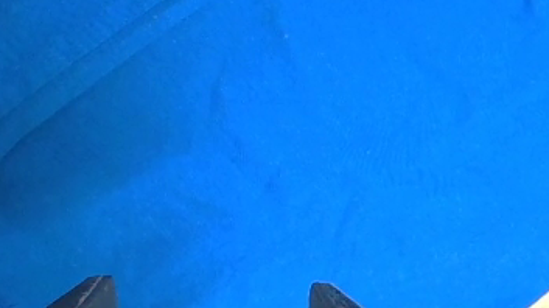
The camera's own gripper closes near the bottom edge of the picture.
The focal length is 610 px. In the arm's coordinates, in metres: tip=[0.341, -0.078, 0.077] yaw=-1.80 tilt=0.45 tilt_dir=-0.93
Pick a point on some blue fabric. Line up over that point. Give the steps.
Blue fabric: at (224, 75)
Going straight down, the gripper lands at: (155, 184)
Gap right in the image ≈ 0.023 m
Gap up in the image ≈ 0.034 m
Image right, in the arm's axes = (cos(yaw), sin(yaw)) = (cos(-1.80), sin(-1.80)) = (-0.227, -0.974)
Image up, in the arm's axes = (-sin(yaw), cos(yaw)) = (0.974, -0.227)
Move = gap right × image right + gap up × image up = 0.023 × (-0.227, -0.974) + 0.034 × (0.974, -0.227) = (0.028, -0.030) m
Goal = tip + move = (0.341, -0.078) + (0.028, -0.030) = (0.369, -0.108) m
Distance to move = √(0.028² + (-0.030)²) = 0.041 m
Already lined up (within 0.02 m)? 0.041 ≥ 0.02, so no
